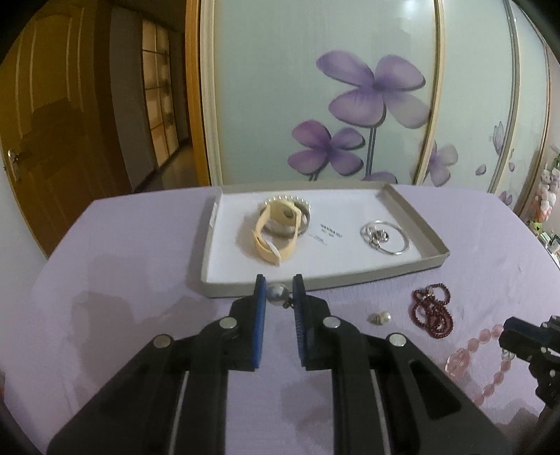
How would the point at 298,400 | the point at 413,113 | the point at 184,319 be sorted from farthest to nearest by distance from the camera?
1. the point at 413,113
2. the point at 184,319
3. the point at 298,400

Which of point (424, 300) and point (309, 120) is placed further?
point (309, 120)

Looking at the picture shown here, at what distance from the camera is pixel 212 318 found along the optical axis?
0.610 ft

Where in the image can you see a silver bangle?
[385,237]

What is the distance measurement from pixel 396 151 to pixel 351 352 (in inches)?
33.41

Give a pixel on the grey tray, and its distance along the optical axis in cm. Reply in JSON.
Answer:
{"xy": [351, 280], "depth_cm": 20.8}

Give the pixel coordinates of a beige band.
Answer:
(277, 238)

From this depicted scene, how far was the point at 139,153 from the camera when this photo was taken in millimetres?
1800

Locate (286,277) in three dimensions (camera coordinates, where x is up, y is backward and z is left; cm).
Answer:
(-5.3, -22.7, -0.7)

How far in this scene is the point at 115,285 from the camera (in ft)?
0.663

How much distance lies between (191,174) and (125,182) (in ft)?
3.144

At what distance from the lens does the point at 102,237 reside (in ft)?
0.881

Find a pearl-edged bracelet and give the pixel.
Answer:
[304, 210]

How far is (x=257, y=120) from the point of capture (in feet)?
2.030

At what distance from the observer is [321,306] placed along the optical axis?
0.092 meters

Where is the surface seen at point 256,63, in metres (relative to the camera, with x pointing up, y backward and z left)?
(0.481, -0.501, 0.068)

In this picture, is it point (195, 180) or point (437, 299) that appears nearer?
point (437, 299)

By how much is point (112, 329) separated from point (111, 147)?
1.650m

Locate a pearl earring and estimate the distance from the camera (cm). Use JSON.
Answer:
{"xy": [277, 293], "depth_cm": 11.9}

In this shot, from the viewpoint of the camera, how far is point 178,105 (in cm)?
269.5

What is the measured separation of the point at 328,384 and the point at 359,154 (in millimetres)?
741

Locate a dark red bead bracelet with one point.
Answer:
[431,312]

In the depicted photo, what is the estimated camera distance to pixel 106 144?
1.115 meters
